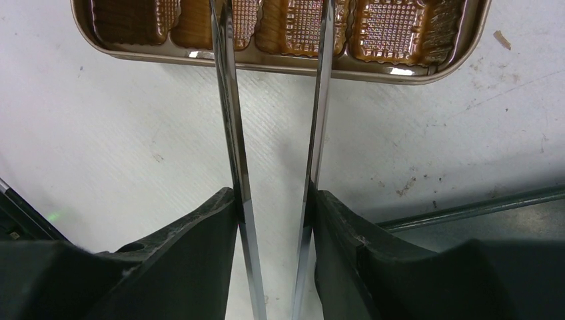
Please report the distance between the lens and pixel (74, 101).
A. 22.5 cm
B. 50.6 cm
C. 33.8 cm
A. 22.5 cm
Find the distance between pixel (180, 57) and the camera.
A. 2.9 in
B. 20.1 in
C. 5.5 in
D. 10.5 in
C. 5.5 in
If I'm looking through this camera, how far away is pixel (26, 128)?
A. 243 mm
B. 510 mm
A. 243 mm
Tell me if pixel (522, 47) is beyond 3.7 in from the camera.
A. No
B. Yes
B. Yes
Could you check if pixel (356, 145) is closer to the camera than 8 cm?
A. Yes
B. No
B. No
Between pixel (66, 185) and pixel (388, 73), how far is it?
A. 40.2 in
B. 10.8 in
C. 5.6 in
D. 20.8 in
B. 10.8 in
